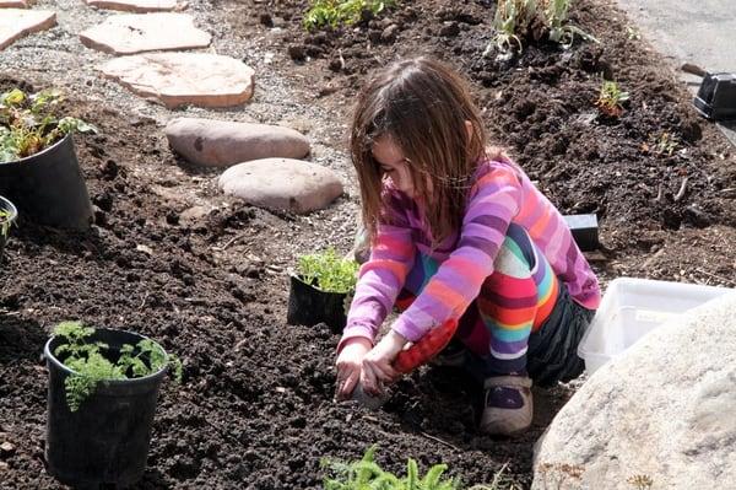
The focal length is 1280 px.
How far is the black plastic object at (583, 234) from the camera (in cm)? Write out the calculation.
Endpoints: (582, 214), (582, 251)
Real span ≈ 15.2 cm
Span in the image = 251 − 214 = 37 px
Depth = focal length × real span / span in the image = 1280 × 15.2 / 37 = 525.8 cm
